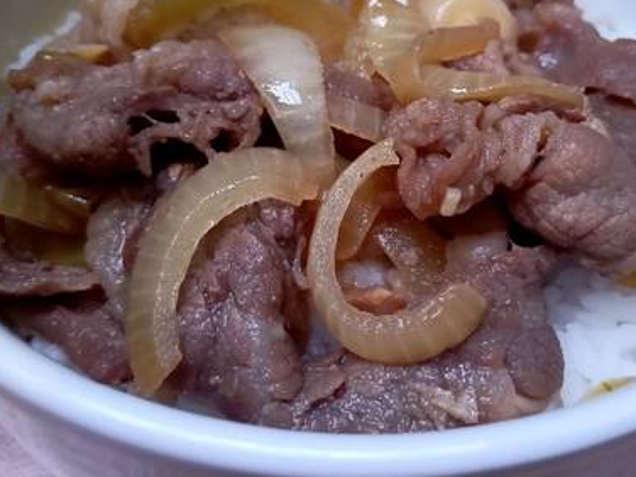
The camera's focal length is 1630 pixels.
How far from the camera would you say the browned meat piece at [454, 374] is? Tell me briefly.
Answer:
It's roughly 22.8 cm from the lens.
